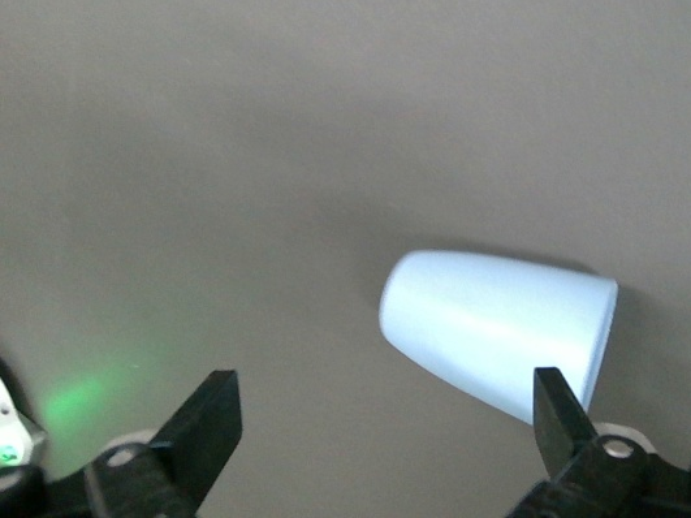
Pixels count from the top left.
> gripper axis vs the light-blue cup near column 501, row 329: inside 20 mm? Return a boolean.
false
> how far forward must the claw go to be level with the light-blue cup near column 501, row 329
Close to 6.4 cm.
